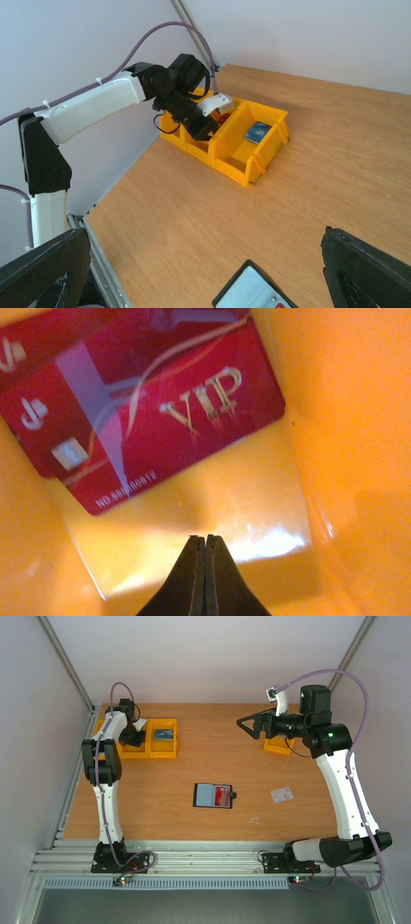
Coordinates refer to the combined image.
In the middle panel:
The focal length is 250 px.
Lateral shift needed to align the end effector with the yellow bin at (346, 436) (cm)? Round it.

right by 4 cm

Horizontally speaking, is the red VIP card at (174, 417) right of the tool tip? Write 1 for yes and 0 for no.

0

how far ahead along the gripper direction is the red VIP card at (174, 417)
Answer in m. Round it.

0.02 m

